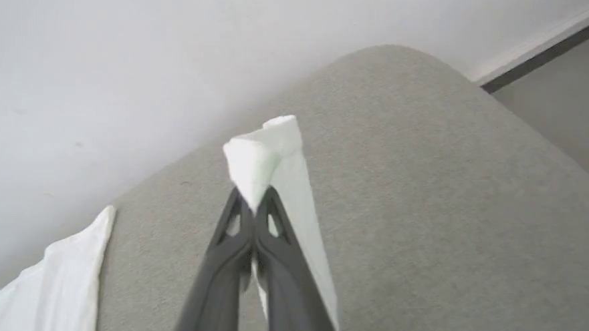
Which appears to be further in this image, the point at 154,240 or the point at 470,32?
the point at 470,32

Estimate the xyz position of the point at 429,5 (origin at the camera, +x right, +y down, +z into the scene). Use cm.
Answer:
(19.8, -23.6, 49.9)

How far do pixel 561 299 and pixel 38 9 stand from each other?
0.520 meters

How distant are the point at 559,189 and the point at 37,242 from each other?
0.757 m

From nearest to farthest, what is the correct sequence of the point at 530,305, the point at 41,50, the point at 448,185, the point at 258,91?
the point at 530,305 → the point at 448,185 → the point at 41,50 → the point at 258,91

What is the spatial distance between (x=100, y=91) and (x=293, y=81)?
0.910 ft

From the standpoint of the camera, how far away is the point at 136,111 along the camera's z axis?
17.88 inches

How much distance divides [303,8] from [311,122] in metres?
0.165

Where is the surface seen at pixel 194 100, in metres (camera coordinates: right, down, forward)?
(-0.148, -0.097, 0.475)

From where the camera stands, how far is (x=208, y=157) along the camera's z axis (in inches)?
16.81

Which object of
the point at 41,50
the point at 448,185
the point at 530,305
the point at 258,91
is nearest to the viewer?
the point at 530,305

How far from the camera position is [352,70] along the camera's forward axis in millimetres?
417

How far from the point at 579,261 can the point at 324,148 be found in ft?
0.698

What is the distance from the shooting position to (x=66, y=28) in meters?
0.346

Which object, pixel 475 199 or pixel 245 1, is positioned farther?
pixel 245 1

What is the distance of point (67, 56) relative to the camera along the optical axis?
1.206 feet

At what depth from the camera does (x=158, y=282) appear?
336mm

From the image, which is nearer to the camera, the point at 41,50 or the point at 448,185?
the point at 448,185

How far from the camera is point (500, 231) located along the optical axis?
24.8 centimetres

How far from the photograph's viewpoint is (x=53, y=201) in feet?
1.695

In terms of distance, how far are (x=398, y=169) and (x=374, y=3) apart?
0.278 m

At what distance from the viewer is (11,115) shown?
15.40 inches

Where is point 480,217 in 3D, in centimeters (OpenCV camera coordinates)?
(13.5, 3.8, 25.8)
